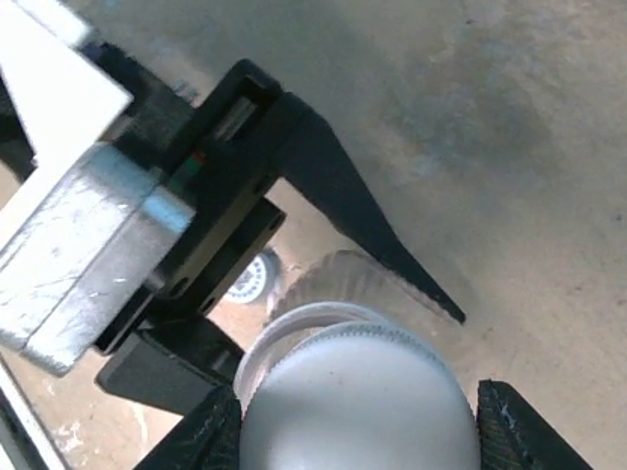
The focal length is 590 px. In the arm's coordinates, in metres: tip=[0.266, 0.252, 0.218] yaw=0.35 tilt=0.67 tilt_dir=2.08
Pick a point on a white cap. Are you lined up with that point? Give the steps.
White cap: pixel (354, 460)
Going straight down, the gripper lands at: (361, 414)
Error right in the image ≈ -0.001 m
Error up in the image ≈ -0.006 m
Image right, in the arm's axes = (cos(yaw), sin(yaw)) = (cos(0.35), sin(0.35)) = (0.939, 0.343)
Image up, in the arm's axes = (-sin(yaw), cos(yaw)) = (-0.343, 0.939)
Move = error right × image right + error up × image up = -0.001 × (0.939, 0.343) + (-0.006) × (-0.343, 0.939) = (0.001, -0.006) m
Target = tip + move = (0.266, 0.252) + (0.001, -0.006) = (0.267, 0.246) m
Distance to move = √(0.001² + (-0.006)²) = 0.006 m
Lined up (within 0.02 m)? 0.006 < 0.02, so yes
